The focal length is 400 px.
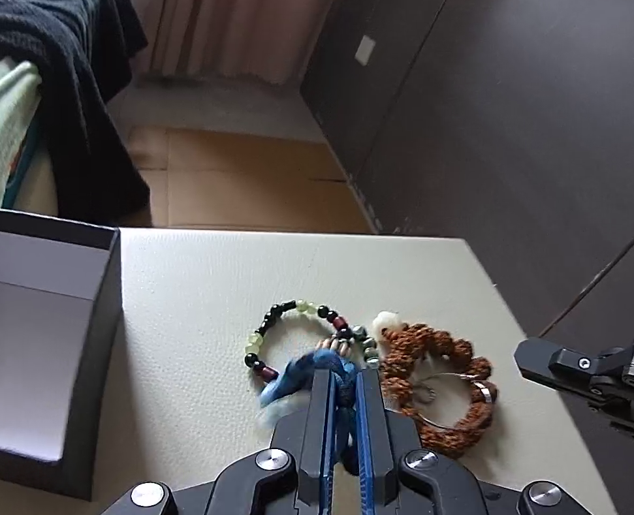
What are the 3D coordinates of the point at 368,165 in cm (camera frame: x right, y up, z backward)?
(15.0, 27.2, -115.9)

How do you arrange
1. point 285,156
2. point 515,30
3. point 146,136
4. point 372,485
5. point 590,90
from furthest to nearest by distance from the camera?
point 285,156, point 146,136, point 515,30, point 590,90, point 372,485

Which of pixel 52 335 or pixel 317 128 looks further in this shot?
pixel 317 128

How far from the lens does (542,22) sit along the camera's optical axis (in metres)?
0.596

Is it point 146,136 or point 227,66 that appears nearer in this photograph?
point 146,136

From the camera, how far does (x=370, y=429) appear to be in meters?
0.094

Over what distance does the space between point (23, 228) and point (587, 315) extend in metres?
0.710

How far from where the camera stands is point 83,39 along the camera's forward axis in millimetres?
566

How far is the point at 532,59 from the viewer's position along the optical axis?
63.2 centimetres

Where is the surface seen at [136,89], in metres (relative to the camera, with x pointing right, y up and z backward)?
(-0.661, 0.615, -1.271)

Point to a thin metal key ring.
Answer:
(431,391)

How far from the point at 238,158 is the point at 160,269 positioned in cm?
97.6

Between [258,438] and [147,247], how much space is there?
0.141 m

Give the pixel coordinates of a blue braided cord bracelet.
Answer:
(303, 378)

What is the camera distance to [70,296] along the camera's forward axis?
200 millimetres

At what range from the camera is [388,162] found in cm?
106.9

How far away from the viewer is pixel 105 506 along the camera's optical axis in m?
0.135

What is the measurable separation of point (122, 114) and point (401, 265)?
1.180 meters

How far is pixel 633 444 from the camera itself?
430mm
